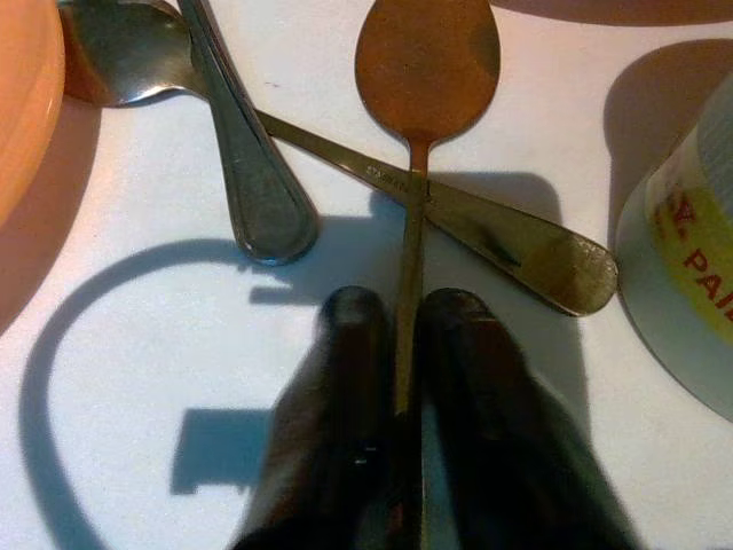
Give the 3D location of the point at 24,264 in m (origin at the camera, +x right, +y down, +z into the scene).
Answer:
(-0.079, -0.001, 0.108)

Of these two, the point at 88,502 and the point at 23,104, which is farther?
the point at 23,104

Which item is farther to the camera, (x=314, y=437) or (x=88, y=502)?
(x=88, y=502)

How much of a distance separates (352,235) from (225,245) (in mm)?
30

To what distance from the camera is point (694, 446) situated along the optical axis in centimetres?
9.4

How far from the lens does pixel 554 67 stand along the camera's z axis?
0.132 m

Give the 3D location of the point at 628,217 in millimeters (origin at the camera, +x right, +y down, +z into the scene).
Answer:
(60, -12, 107)

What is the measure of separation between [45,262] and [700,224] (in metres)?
0.135

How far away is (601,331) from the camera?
0.342 feet

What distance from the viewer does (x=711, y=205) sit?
7.7 centimetres

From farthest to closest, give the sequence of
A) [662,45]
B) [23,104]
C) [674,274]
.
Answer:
[662,45], [23,104], [674,274]

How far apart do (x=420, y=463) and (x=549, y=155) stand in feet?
0.271

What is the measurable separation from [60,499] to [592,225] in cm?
13.0

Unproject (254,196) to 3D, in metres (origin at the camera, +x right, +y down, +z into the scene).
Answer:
(-0.027, -0.018, 0.114)

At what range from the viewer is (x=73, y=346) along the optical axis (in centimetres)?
10.2

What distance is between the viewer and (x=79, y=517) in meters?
0.091

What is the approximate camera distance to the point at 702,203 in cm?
7.9

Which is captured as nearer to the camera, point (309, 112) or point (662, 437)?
point (662, 437)

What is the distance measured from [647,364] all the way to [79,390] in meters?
0.122

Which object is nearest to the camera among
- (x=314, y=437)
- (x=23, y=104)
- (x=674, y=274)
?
(x=314, y=437)

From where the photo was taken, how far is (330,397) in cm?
6.9

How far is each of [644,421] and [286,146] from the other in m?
0.104

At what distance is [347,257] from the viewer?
4.32 inches
